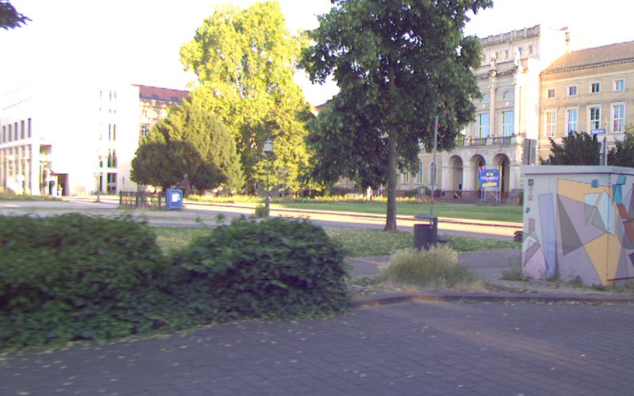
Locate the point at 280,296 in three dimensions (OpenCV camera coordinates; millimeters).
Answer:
(-382, 1045, 7254)

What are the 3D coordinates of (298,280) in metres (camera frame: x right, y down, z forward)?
(-0.20, 0.91, 7.47)

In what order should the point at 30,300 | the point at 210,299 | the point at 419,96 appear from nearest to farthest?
the point at 30,300 < the point at 210,299 < the point at 419,96

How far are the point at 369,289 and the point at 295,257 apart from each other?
1.43 m

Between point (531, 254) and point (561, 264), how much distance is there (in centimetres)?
61

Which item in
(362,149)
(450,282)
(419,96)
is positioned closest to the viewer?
(450,282)

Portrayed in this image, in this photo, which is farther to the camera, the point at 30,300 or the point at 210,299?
the point at 210,299

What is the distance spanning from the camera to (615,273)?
901 centimetres

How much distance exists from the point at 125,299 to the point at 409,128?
44.2 ft

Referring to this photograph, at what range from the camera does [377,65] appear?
58.6ft

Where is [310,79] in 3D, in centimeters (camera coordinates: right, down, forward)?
(-14, -311, 1785)

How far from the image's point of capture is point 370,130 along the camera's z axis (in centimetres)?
1890

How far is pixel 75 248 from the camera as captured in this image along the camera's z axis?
6368 millimetres

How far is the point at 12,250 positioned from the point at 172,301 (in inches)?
59.5

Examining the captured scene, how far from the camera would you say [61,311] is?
19.9ft

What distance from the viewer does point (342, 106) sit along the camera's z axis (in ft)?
57.6

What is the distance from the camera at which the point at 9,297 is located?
5945mm

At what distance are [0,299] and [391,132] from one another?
1300 centimetres

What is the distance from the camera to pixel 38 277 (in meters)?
6.13

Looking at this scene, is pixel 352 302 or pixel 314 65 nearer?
pixel 352 302

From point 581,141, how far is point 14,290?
38125 mm

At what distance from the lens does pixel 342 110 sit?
1734 cm

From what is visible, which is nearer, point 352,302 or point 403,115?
point 352,302
